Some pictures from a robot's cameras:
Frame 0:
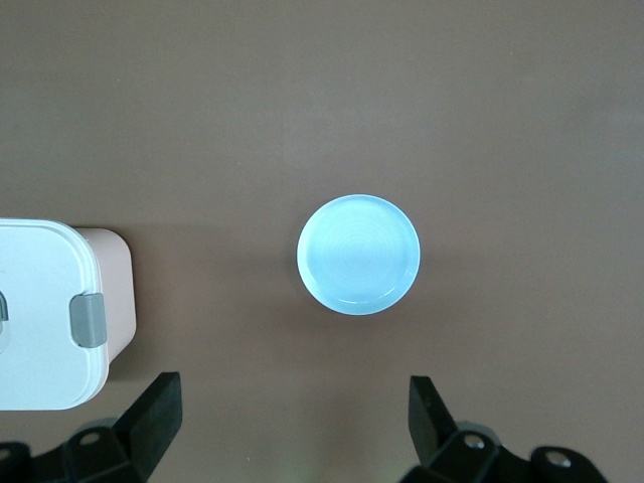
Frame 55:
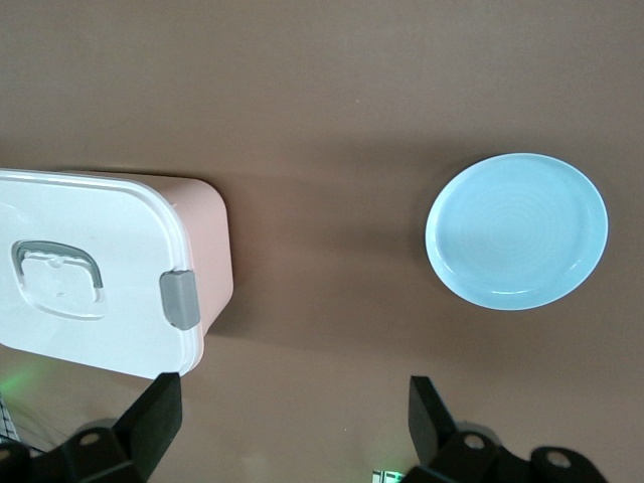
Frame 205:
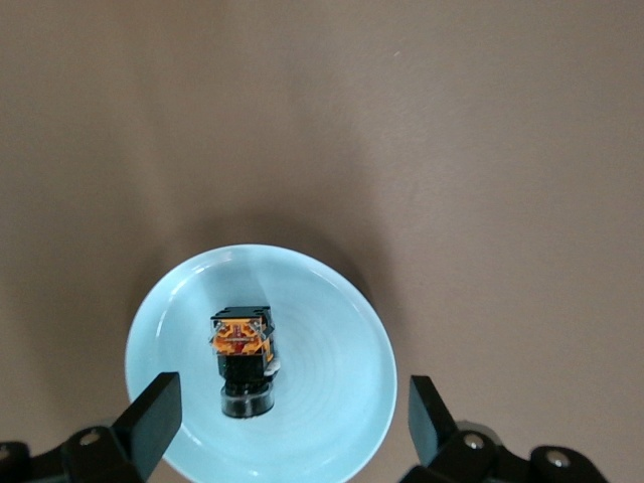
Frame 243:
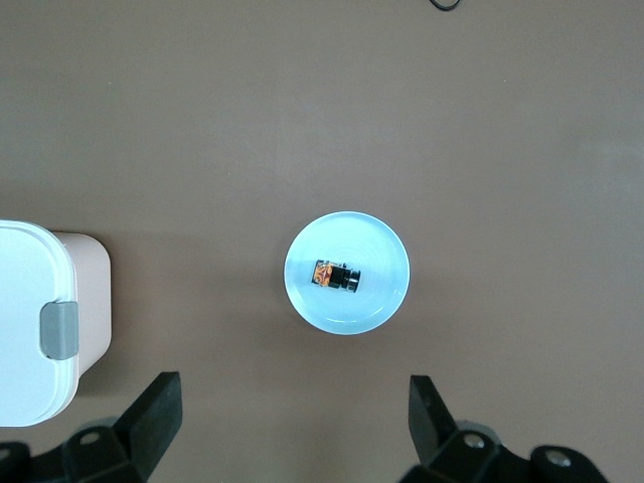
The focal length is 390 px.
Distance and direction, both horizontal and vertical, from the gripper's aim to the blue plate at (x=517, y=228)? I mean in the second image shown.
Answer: Right by 0.231 meters and up by 0.044 meters
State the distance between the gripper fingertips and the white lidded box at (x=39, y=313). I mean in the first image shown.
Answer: Roughly 0.446 meters
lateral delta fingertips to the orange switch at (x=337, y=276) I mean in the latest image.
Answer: Right by 0.033 meters
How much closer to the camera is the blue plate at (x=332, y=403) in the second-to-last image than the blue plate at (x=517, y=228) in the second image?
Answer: 0.164 meters
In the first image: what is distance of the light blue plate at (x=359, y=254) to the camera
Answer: Roughly 0.600 meters
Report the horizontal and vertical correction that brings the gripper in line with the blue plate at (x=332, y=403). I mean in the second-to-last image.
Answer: Right by 0.017 meters and down by 0.065 meters
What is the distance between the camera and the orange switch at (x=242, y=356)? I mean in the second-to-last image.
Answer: Roughly 0.241 meters
